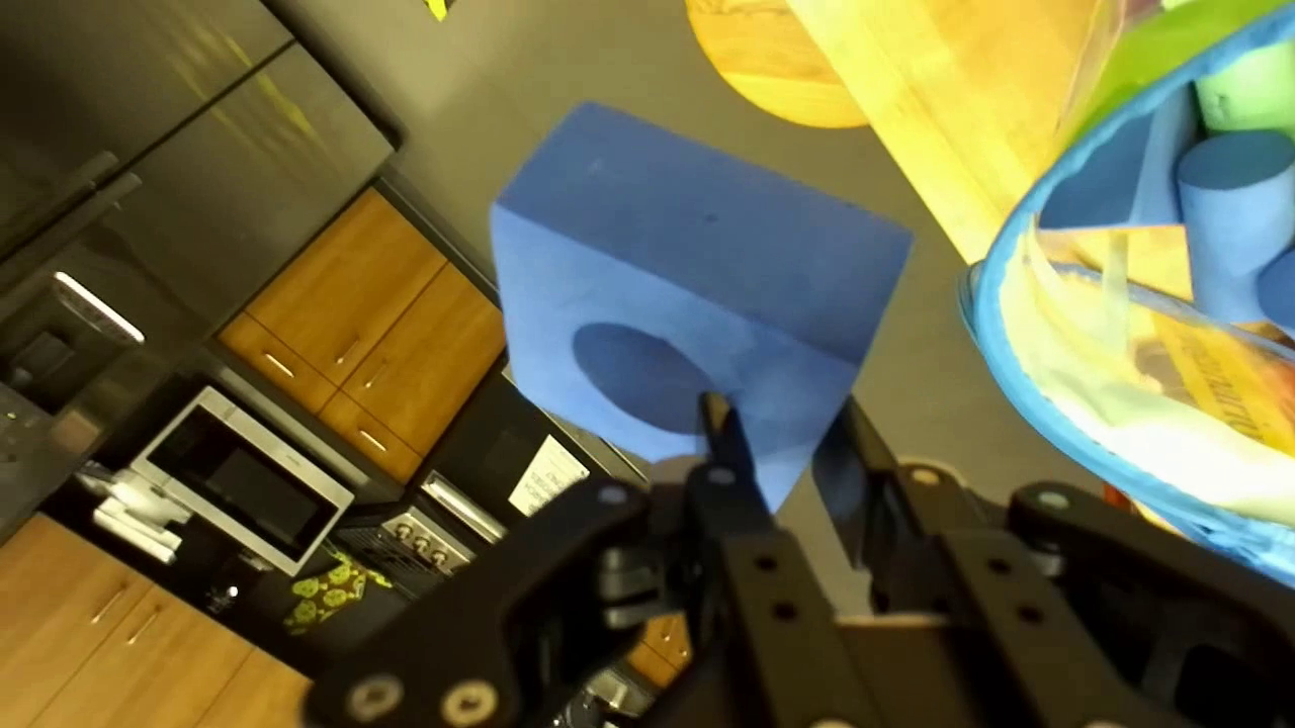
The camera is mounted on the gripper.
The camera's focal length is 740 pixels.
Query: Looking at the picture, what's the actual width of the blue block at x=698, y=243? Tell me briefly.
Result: About 3.1 in.
